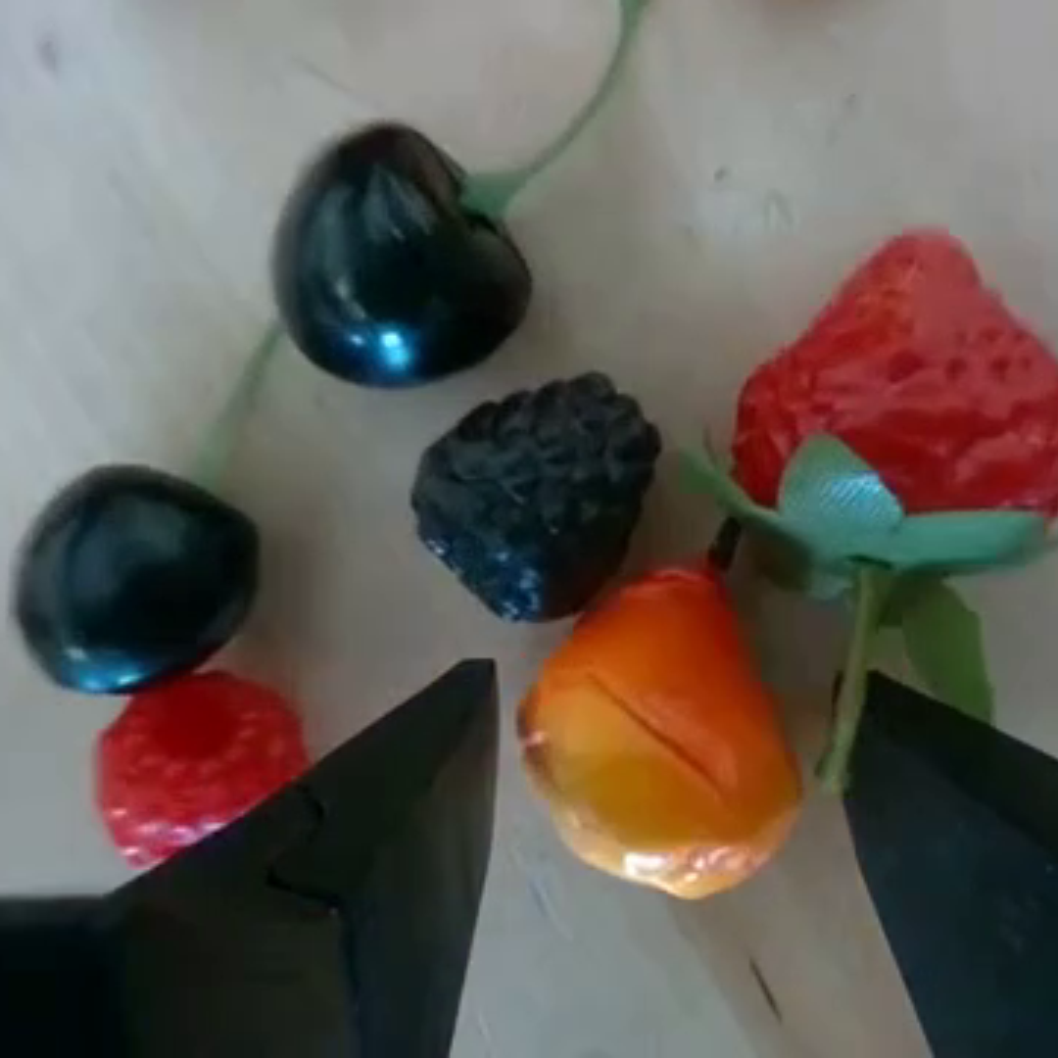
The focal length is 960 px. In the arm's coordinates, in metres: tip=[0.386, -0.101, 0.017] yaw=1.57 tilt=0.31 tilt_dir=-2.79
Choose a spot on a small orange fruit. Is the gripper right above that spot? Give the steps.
Small orange fruit: pixel (653, 762)
Going straight down, the gripper lands at: (669, 704)
Gap right in the picture ≈ -0.001 m
Gap up in the picture ≈ 0.000 m
Picture right, in the arm's axes = (cos(yaw), sin(yaw)) = (cos(1.57), sin(1.57)) = (0.001, 1.000)
Picture up, in the arm's axes = (-sin(yaw), cos(yaw)) = (-1.000, 0.001)
Move = gap right * picture right + gap up * picture up = -0.001 * (0.001, 1.000) + 0.000 * (-1.000, 0.001) = (0.000, -0.001) m
Target = tip + move = (0.386, -0.101) + (0.000, -0.001) = (0.386, -0.102) m
Length of the move = sqrt(0.000^2 + (-0.001)^2) = 0.001 m
Lined up (within 0.02 m)? 0.001 < 0.02, so yes
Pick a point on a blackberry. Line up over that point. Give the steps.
Blackberry: pixel (536, 492)
Going straight down, the gripper lands at: (669, 704)
Gap right in the picture ≈ -0.013 m
Gap up in the picture ≈ 0.025 m
Picture right, in the arm's axes = (cos(yaw), sin(yaw)) = (cos(1.57), sin(1.57)) = (0.001, 1.000)
Picture up, in the arm's axes = (-sin(yaw), cos(yaw)) = (-1.000, 0.001)
Move = gap right * picture right + gap up * picture up = -0.013 * (0.001, 1.000) + 0.025 * (-1.000, 0.001) = (-0.025, -0.013) m
Target = tip + move = (0.386, -0.101) + (-0.025, -0.013) = (0.361, -0.114) m
Length of the move = sqrt((-0.025)^2 + (-0.013)^2) = 0.028 m
Lined up before the move (within 0.02 m)? 0.028 >= 0.02, so no
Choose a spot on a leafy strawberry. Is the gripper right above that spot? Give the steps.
Leafy strawberry: pixel (915, 389)
Going straight down, the gripper lands at: (669, 704)
Gap right in the picture ≈ 0.021 m
Gap up in the picture ≈ 0.033 m
Picture right, in the arm's axes = (cos(yaw), sin(yaw)) = (cos(1.57), sin(1.57)) = (0.001, 1.000)
Picture up, in the arm's axes = (-sin(yaw), cos(yaw)) = (-1.000, 0.001)
Move = gap right * picture right + gap up * picture up = 0.021 * (0.001, 1.000) + 0.033 * (-1.000, 0.001) = (-0.033, 0.021) m
Target = tip + move = (0.386, -0.101) + (-0.033, 0.021) = (0.353, -0.080) m
Length of the move = sqrt((-0.033)^2 + 0.021^2) = 0.039 m
Lined up (within 0.02 m)? 0.039 >= 0.02, so no
